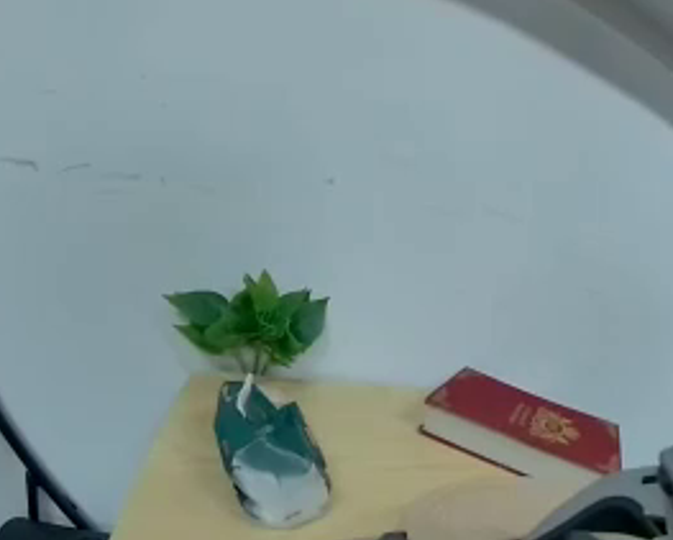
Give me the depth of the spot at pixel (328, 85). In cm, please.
54.2
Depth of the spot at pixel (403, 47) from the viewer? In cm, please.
52.9
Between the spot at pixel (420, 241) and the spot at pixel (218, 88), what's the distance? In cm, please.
35.3
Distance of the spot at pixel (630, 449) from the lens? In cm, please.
67.0
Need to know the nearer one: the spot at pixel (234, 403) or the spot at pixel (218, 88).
spot at pixel (234, 403)
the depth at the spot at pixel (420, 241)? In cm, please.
58.0
